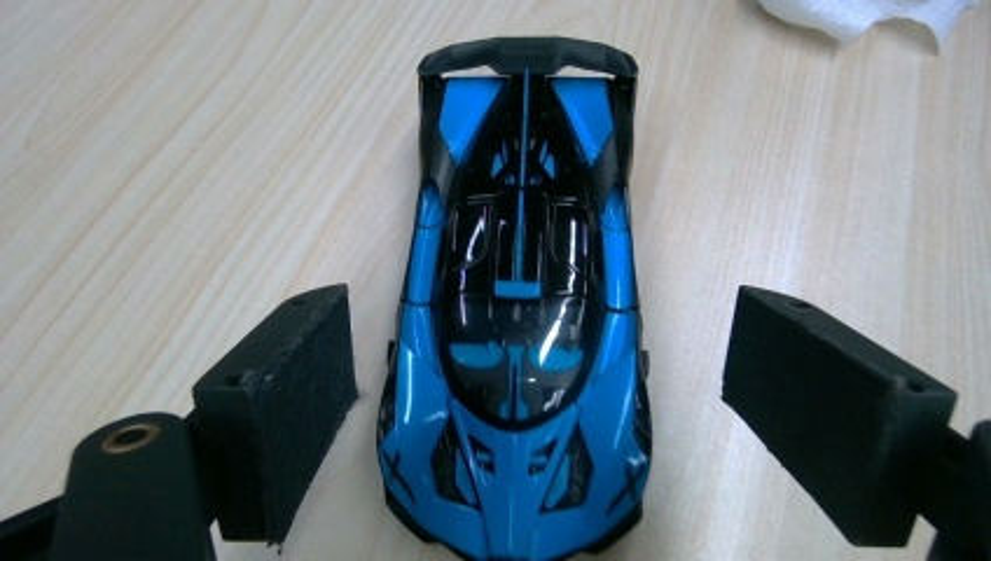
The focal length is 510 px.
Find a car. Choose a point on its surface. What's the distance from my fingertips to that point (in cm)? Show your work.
Where the fingertips would meet: at (538, 314), depth ≈ 11.4 cm
Car: at (515, 431), depth ≈ 12.2 cm
Ahead = object depth - fingertip depth = 12.2 - 11.4 = 0.8 cm
Right of the fingertips ≈ -0.5 cm
Down from the fingertips ≈ 2.9 cm
Total distance = √(ahead² + right² + down²) = √(0.8² + (-0.5)² + 2.9²) = 3.0 cm
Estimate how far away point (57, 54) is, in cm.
21.9
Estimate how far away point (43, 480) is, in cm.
14.6
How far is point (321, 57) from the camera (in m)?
0.210
